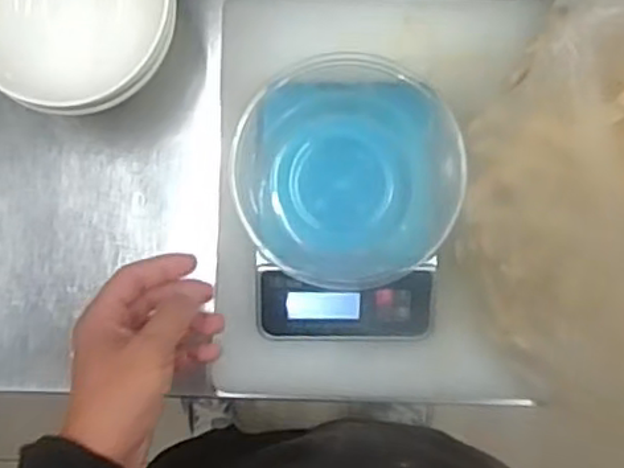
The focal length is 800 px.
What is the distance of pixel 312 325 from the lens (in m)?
0.669

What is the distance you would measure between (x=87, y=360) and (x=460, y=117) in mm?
343

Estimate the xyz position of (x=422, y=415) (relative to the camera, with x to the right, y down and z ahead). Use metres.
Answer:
(0.184, 0.303, 1.343)

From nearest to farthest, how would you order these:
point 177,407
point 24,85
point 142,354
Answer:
point 142,354 < point 24,85 < point 177,407

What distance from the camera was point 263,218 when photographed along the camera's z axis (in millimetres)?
636

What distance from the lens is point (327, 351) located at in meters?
0.687

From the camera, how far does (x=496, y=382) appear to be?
0.669m

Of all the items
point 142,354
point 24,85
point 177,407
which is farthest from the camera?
point 177,407

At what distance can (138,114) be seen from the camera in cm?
70.6

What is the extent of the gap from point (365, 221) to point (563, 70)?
0.643 feet

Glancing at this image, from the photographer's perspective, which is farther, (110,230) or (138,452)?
(110,230)

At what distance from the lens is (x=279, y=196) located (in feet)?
2.104

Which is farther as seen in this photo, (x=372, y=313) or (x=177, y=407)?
(x=177, y=407)

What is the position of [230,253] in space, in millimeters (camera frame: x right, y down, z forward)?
(-69, 16, 677)

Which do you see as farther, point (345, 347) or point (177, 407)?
point (177, 407)

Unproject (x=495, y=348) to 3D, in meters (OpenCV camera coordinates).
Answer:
(0.150, 0.094, 0.661)

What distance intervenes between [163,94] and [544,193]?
335mm

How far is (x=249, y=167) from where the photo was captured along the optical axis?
642mm

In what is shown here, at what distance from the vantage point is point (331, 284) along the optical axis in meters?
0.634

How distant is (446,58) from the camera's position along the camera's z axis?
70.2cm

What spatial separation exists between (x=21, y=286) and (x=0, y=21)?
0.724 ft

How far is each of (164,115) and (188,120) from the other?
2.2cm

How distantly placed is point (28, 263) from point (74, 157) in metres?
0.100
